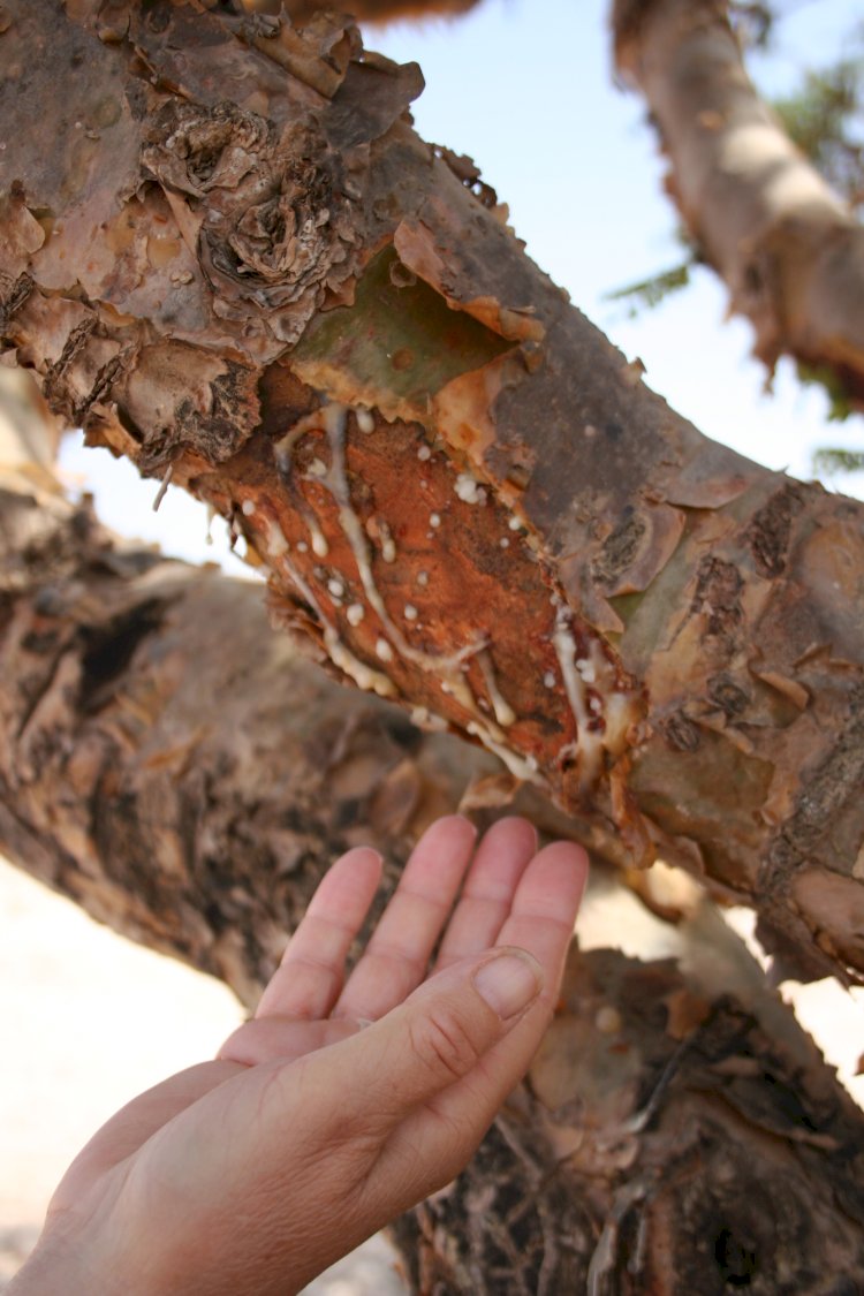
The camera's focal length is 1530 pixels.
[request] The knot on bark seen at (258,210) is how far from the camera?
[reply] approximately 446 millimeters
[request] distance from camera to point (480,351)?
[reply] approximately 482 millimeters
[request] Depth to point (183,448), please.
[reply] approximately 499 millimeters
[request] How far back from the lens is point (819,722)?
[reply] approximately 468 millimeters
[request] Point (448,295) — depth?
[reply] approximately 469 millimeters
